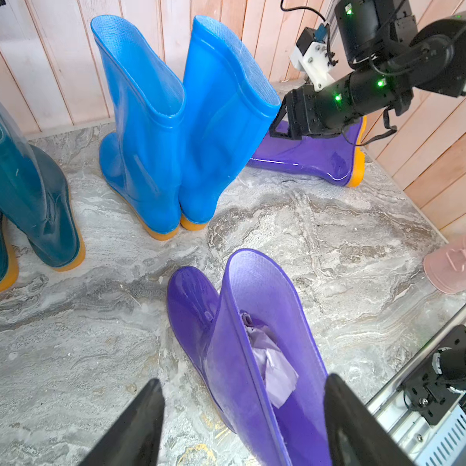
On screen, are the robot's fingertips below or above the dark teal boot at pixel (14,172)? below
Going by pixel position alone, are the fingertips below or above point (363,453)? above
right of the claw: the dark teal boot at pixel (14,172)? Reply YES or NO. NO
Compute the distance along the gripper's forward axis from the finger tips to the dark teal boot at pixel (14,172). 16.5 centimetres
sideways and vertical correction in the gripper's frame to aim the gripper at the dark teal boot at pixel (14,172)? left by 20.0 centimetres, then up by 3.4 centimetres
